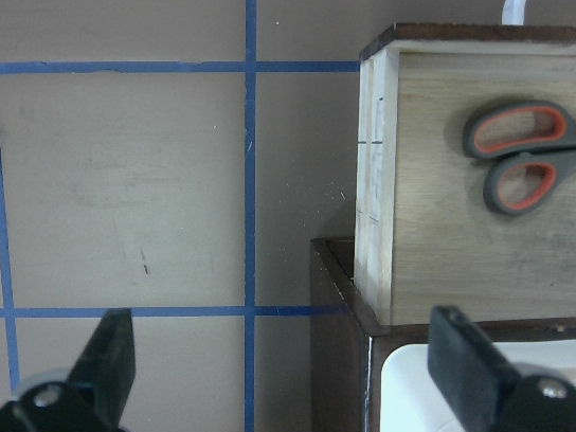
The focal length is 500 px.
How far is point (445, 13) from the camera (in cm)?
44.6
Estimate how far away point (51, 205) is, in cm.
46.9
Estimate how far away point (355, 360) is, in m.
0.301
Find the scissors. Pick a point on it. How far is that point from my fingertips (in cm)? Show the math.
Where the fingertips would meet: pixel (281, 312), depth ≈ 15.9 cm
Scissors: pixel (527, 135), depth ≈ 33.8 cm
Forward = object depth - fingertip depth = 33.8 - 15.9 = 17.9 cm
Right of the fingertips ≈ 18.1 cm
Down from the fingertips ≈ -7.8 cm
Straight-line distance = √(forward² + right² + down²) = √(17.9² + 18.1² + (-7.8)²) = 26.6 cm
